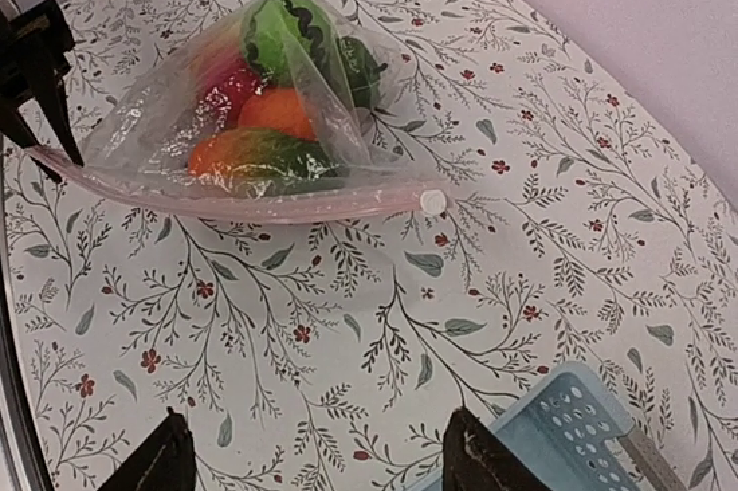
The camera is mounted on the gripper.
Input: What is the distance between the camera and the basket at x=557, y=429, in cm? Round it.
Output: 26
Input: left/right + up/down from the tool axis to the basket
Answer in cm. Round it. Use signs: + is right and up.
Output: (17, -17)
